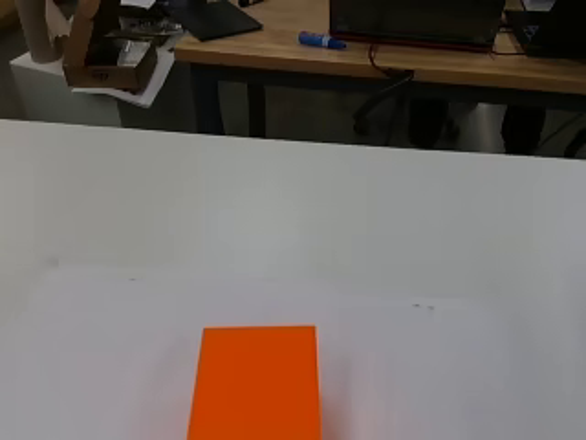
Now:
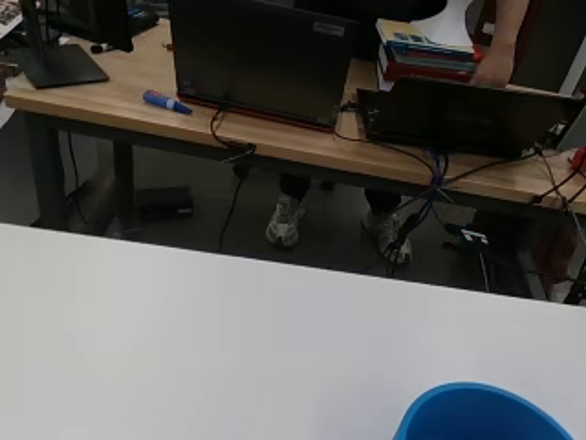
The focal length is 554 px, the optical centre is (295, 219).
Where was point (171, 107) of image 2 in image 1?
[326, 44]
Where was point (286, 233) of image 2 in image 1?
hidden
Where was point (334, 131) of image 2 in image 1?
[491, 50]
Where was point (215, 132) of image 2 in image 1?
[373, 62]
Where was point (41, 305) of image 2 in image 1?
[286, 192]
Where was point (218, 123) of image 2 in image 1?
[374, 54]
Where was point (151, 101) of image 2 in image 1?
[305, 42]
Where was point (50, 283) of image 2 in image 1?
[288, 175]
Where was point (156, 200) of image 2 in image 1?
hidden
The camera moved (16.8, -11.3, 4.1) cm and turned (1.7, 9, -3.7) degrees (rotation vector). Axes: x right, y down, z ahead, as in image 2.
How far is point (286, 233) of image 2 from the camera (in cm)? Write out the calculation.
Match in image 1: hidden, so can't triangulate
Depth ≈ 204.5 cm
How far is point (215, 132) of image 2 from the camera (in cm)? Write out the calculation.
Match in image 1: (373, 62)
Lens distortion: small
Corrected for the turn = (373, 62) rotated by (-1.7, -9, 3.7) degrees = (294, 84)
Disparity in x = 294 - 215 = 79 px
Pixels from centre = 294 - 295 = -1 px
Depth = (focal length * move right - pixels from centre * move ahead) / disparity = (554 * 16.8 - (-1) * 4.1) / 79 = (9307.2 - (-4.1)) / 79 = 9311.3 / 79 = 117.9 cm
